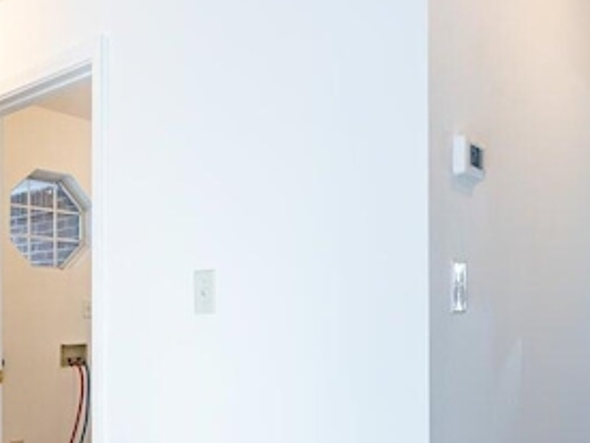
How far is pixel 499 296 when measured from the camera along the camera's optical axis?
181 centimetres

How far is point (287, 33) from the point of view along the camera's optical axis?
1.79 meters

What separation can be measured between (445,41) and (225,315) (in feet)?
2.85

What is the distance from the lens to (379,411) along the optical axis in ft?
4.91

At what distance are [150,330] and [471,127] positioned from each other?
1.08 m

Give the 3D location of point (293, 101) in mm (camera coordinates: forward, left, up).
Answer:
(1751, 5, 291)

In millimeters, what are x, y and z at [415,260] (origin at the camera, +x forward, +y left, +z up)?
(1483, -261, -89)

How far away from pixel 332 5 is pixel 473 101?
16.3 inches

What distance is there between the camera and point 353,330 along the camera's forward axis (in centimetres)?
156

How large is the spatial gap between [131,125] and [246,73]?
1.65 feet

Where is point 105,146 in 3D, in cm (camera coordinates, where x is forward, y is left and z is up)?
(224, 62, 24)

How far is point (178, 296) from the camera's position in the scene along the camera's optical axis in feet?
6.44

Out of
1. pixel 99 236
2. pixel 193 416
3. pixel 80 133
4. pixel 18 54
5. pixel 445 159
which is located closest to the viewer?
pixel 445 159

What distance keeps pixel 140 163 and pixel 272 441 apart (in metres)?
0.97

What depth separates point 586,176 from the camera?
2.57m

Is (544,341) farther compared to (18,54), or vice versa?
(18,54)

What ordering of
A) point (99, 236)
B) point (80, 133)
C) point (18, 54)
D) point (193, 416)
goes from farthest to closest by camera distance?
1. point (80, 133)
2. point (18, 54)
3. point (99, 236)
4. point (193, 416)

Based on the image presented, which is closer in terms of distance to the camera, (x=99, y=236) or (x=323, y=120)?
(x=323, y=120)

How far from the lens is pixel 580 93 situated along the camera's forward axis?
2528 mm

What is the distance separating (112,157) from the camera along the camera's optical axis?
2219 mm

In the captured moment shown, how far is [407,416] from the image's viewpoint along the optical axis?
1452 mm

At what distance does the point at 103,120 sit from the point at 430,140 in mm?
1194

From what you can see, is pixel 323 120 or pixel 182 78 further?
pixel 182 78
